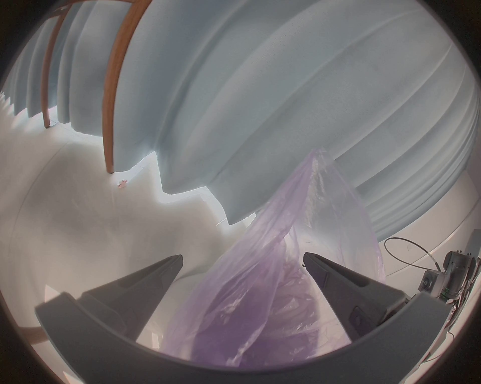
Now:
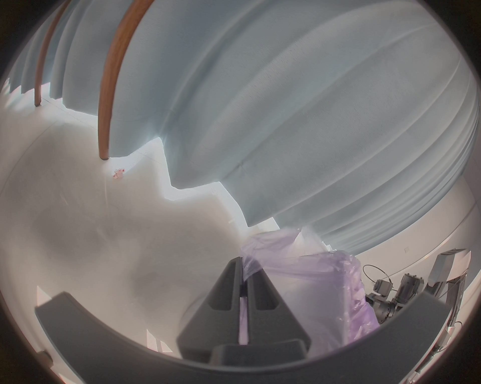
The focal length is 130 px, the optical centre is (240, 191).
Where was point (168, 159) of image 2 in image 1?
[161, 170]
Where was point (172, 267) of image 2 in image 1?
[163, 256]
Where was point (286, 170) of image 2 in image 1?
[255, 175]
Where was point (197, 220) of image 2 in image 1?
[186, 219]
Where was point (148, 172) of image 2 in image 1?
[145, 181]
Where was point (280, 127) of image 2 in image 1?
[248, 138]
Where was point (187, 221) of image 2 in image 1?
[178, 220]
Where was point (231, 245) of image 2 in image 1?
[217, 241]
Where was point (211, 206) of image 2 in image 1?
[199, 207]
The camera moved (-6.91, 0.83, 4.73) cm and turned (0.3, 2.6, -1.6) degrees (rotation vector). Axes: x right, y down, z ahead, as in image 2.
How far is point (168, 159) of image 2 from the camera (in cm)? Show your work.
In image 1: (161, 170)
Lens distortion: too large to triangulate
Depth by eye ≈ 26.2 cm
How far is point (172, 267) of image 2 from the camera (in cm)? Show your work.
In image 1: (163, 256)
Lens distortion: too large to triangulate
Depth by eye ≈ 20.0 cm
